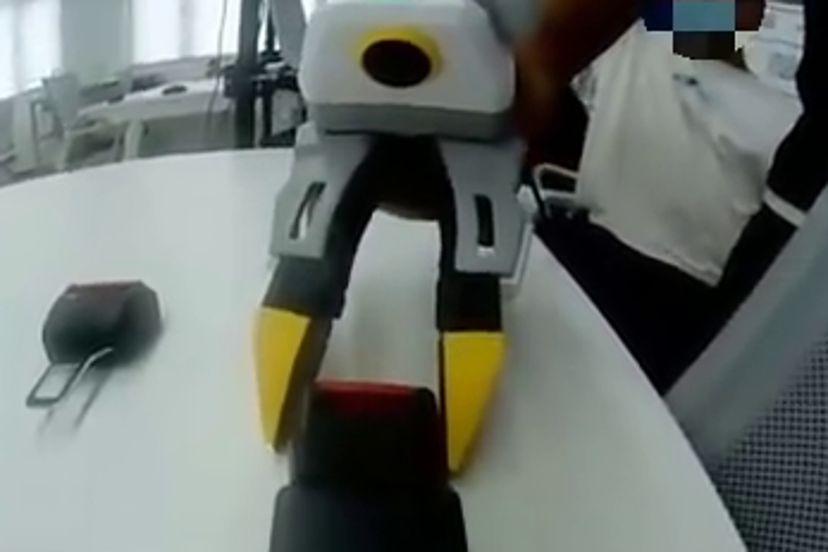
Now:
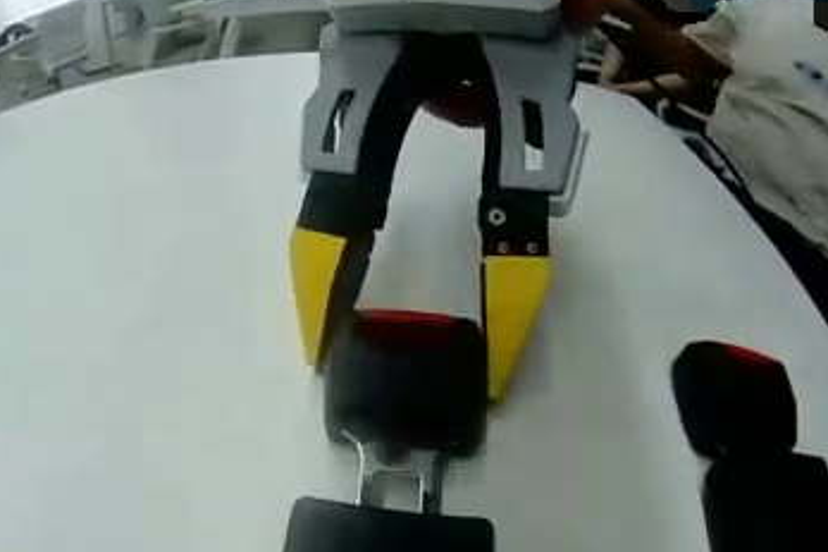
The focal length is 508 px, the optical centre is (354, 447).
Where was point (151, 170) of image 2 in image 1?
out of view
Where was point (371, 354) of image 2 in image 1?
moved
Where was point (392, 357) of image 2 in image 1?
moved
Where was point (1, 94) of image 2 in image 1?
out of view
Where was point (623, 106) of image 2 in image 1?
hidden
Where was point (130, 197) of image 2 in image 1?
out of view
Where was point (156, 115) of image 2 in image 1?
out of view
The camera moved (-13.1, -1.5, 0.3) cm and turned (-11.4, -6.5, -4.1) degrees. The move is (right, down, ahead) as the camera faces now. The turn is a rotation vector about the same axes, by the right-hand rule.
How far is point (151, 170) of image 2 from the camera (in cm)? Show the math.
Same point in image 1: out of view, so can't triangulate
Estimated depth ≈ 29.0 cm
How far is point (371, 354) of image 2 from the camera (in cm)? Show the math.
Same point in image 1: it moved, so can't triangulate
Estimated depth ≈ 15.4 cm
